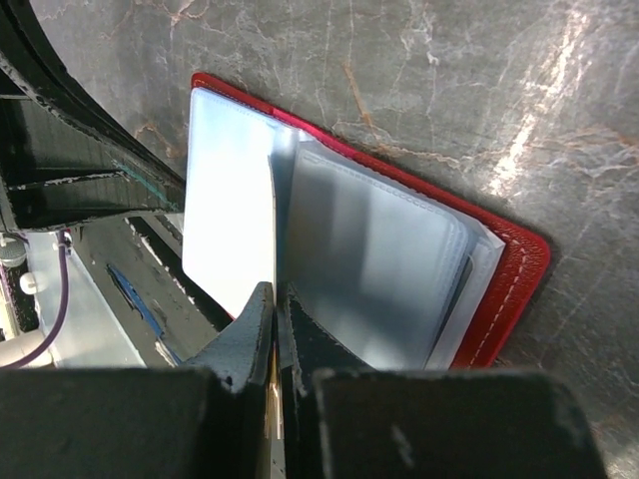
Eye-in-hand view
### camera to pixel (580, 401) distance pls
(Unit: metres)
about 0.104 m

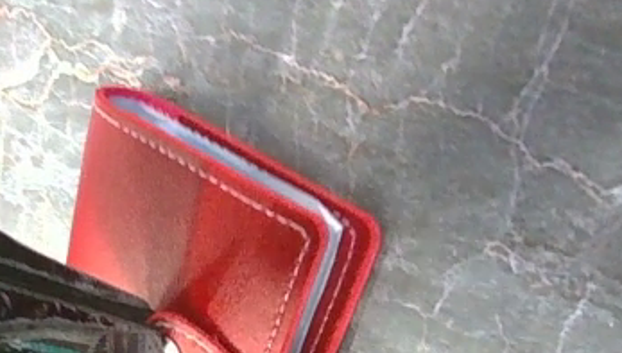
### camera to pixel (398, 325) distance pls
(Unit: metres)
about 0.157 m

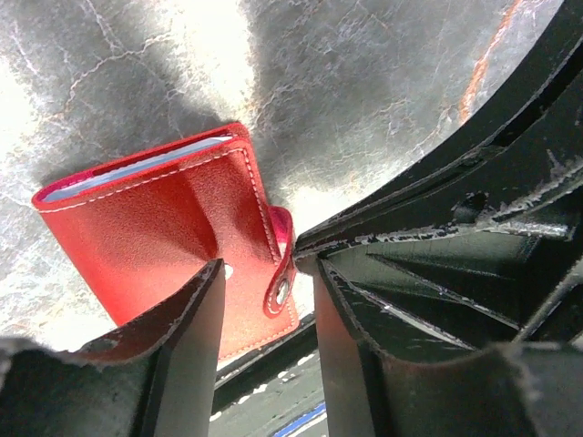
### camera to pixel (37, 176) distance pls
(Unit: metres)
about 0.131 m

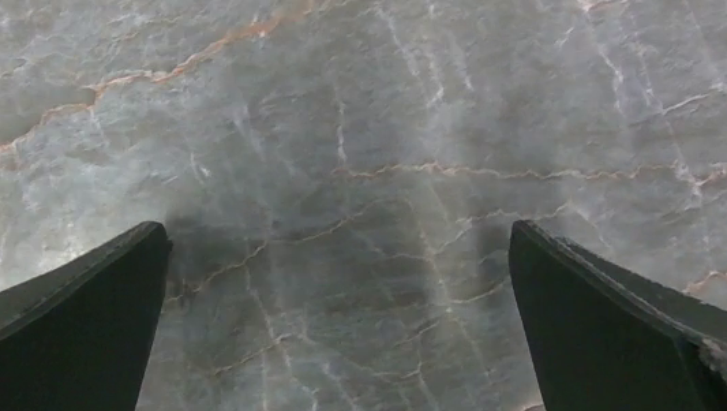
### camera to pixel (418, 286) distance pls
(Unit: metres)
about 0.158 m

